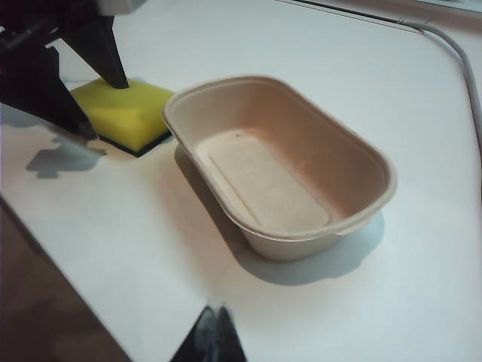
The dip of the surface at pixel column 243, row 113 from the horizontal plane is 74 deg.
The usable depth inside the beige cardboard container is 47 mm.
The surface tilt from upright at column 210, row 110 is 9 deg.
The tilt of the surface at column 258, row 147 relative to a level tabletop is 0 deg.
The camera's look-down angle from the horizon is 43 deg.
